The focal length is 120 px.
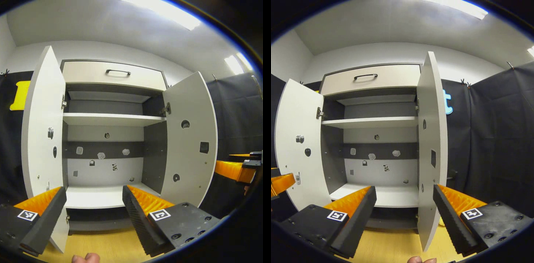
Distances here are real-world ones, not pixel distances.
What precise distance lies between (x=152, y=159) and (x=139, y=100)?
0.432 metres

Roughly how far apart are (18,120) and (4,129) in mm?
157

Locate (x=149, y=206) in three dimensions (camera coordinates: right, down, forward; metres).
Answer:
(0.025, 0.080, 0.092)

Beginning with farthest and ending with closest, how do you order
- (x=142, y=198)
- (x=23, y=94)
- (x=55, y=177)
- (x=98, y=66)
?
1. (x=23, y=94)
2. (x=98, y=66)
3. (x=55, y=177)
4. (x=142, y=198)

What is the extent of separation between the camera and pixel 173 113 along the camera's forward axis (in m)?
0.502

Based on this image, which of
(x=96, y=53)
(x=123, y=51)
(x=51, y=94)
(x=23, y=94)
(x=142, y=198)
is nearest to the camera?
(x=142, y=198)

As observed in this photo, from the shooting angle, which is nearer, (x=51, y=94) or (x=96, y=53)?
(x=51, y=94)

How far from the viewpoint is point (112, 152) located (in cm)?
74.0

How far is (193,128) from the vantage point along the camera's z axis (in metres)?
0.390

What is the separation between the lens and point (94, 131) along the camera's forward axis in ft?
2.331

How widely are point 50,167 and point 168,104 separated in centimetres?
54.6

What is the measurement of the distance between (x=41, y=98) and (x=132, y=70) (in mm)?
470

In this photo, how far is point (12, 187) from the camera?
0.440 metres

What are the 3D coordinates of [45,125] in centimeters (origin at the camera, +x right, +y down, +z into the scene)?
(-19.8, -1.7, 21.7)

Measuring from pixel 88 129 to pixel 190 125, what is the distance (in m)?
0.577

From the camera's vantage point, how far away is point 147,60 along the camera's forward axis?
125.6 cm

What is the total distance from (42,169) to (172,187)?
0.510 metres

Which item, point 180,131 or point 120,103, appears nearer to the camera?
point 180,131

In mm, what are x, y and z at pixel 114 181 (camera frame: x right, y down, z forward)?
(-95, 387, 726)

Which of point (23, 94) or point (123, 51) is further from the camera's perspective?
point (123, 51)

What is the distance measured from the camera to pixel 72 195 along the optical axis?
48.0cm

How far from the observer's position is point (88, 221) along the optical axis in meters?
0.408

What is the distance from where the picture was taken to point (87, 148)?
2.240ft
